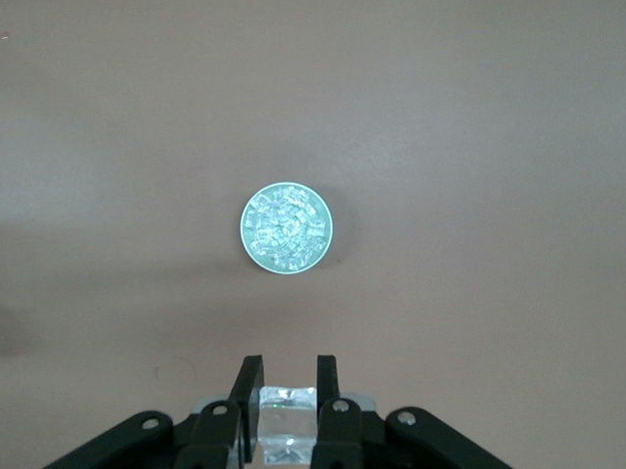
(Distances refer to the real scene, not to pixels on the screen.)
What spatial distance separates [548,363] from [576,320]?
0.085m

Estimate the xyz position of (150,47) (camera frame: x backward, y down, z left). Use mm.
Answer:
(-588, -286, 249)

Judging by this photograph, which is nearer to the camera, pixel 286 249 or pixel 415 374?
pixel 286 249

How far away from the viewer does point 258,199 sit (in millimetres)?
564

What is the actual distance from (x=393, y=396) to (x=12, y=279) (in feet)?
2.146

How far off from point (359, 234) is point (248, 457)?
0.503 meters

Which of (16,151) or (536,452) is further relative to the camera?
(536,452)

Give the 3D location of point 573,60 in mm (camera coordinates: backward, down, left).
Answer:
(-589, -269, -402)

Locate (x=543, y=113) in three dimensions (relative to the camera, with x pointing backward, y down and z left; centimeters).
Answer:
(-59.7, -18.9, -36.0)

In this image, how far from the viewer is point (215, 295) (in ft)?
2.051

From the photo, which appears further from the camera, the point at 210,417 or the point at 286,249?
the point at 286,249

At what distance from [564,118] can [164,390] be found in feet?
2.564

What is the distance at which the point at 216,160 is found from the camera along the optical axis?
0.605m

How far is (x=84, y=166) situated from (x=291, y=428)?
23.95 inches

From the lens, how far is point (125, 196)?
61.0cm

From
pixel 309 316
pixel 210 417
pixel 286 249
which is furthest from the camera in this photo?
pixel 309 316

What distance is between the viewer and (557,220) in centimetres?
61.3

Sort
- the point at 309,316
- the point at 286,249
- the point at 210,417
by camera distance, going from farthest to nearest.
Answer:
the point at 309,316, the point at 286,249, the point at 210,417

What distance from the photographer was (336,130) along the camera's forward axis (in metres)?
0.600

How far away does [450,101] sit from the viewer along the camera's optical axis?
0.596 m

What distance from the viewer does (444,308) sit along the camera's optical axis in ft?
2.057

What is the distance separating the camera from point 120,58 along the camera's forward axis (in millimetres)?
590

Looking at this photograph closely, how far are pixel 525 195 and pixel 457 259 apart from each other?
148 mm
